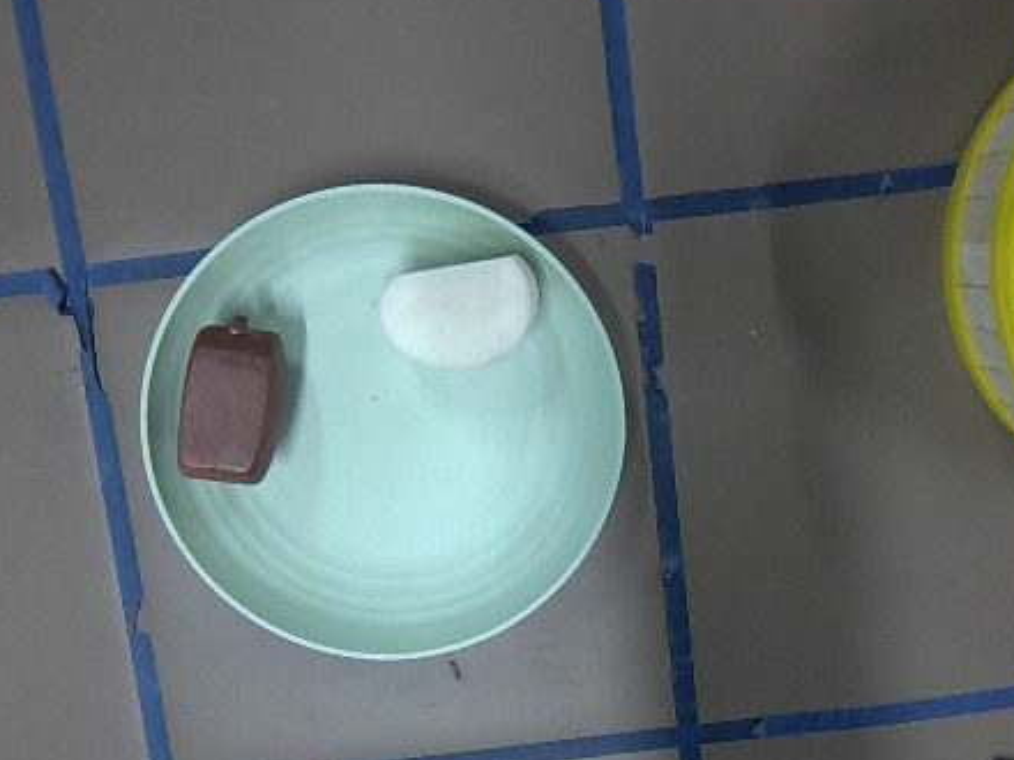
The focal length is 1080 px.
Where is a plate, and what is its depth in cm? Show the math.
Location: (429, 500)
Opposite edges: (141, 421), (623, 421)
Span in the image = 623 - 141 = 482 px
Physical span ≈ 20.3 cm
Distance from the camera = focal length * physical span / span in the image = 1080 * 20.3 / 482 = 45.5 cm
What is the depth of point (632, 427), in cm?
47.8
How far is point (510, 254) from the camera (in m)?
0.453
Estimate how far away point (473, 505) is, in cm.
47.9
